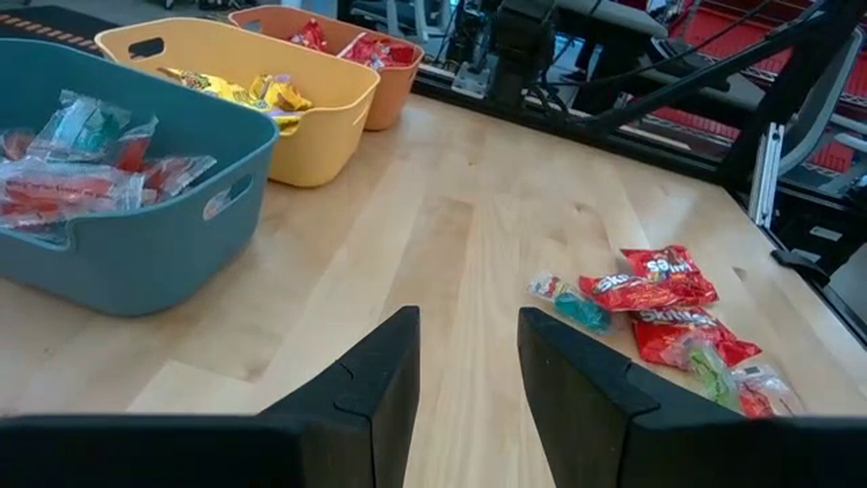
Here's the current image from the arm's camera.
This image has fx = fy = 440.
In a horizontally flipped print of this photo, which half, right or left, should you tell a friend to check for the loose candy at x=665, y=319? left
If an object at the centre and the loose candy at x=665, y=319 were listed from left to right, would the loose candy at x=665, y=319 be listed before or after the centre object? after
